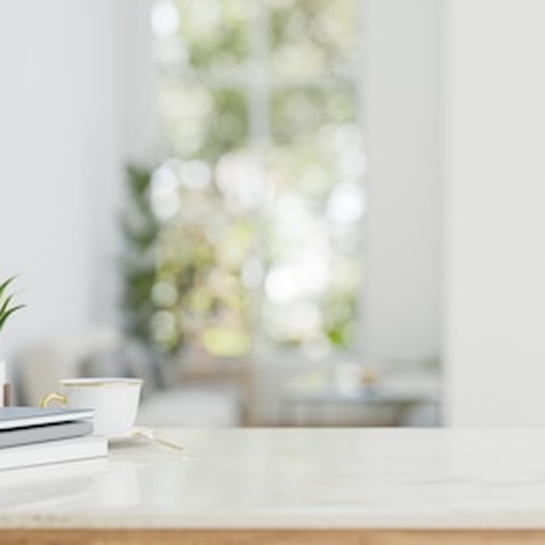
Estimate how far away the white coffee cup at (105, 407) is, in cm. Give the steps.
Endpoints: (41, 405), (138, 408)
Physical size: about 12.2 cm
Size in pixels = sqrt((138 - 41)^2 + (408 - 405)^2) = 97 px
Focal length: about 1400 px
Depth = focal length * physical size / size in pixels = 1400 * 12.2 / 97 = 176.1 cm
